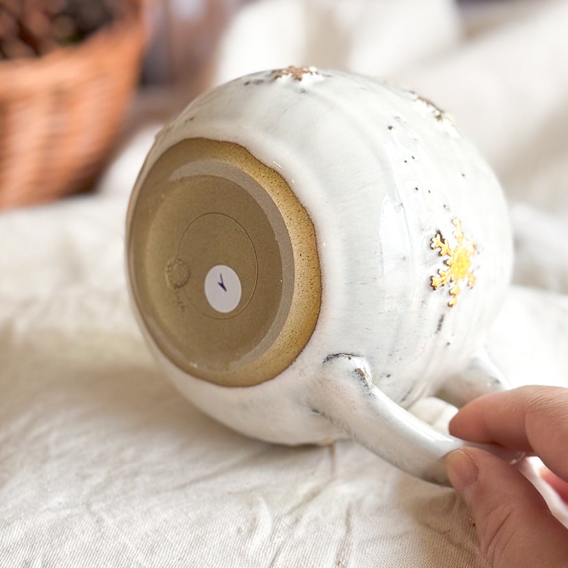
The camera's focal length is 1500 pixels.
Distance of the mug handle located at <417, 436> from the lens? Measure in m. Approx. 0.350 m
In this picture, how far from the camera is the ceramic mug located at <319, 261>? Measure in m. Approx. 0.345 m
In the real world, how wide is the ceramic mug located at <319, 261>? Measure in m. Approx. 0.090 m
